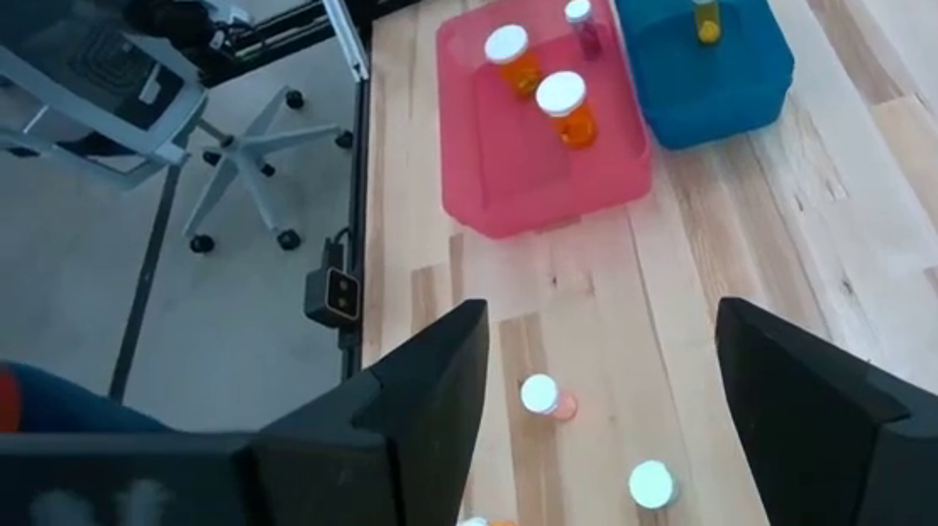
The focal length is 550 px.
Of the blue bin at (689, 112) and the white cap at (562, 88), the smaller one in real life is the white cap.
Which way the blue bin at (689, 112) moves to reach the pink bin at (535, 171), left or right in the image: left.
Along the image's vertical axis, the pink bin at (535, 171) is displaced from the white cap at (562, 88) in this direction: down.
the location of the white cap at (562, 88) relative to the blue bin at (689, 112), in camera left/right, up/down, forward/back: 4.1 inches left, 1.2 inches up and 1.6 inches forward
